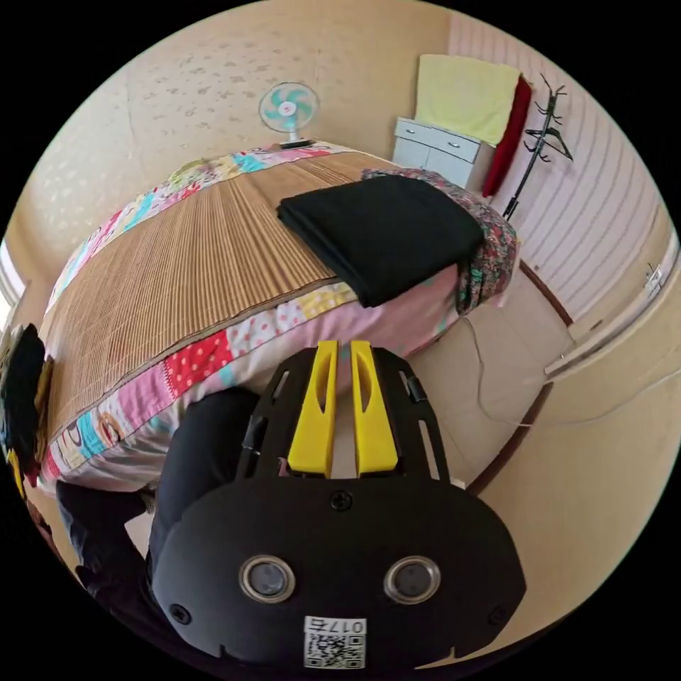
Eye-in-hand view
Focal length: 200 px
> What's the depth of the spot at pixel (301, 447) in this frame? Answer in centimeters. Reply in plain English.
The distance from the camera to the spot at pixel (301, 447) is 6.2 centimeters.
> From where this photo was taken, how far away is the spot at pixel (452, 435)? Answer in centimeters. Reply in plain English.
The depth of the spot at pixel (452, 435) is 67.3 centimeters.
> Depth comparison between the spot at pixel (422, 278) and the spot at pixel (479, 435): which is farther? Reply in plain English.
Between the spot at pixel (479, 435) and the spot at pixel (422, 278), the one that lies farther from the camera is the spot at pixel (479, 435).
